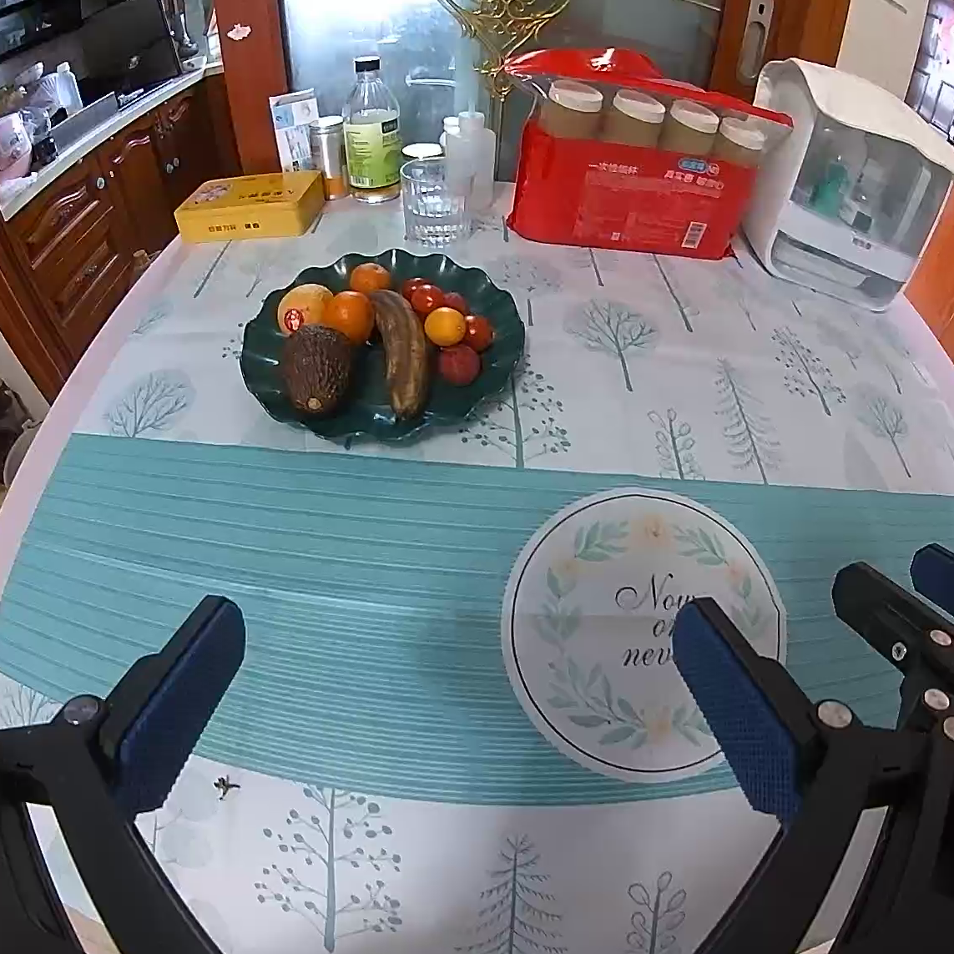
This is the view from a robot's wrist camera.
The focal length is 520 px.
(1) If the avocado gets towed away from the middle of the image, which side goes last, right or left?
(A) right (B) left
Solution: A
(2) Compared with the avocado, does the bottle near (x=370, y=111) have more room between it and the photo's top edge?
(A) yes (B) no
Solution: B
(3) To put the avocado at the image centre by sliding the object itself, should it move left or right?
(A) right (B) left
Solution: A
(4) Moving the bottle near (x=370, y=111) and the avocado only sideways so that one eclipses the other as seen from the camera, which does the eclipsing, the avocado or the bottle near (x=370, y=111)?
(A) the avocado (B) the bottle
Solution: A
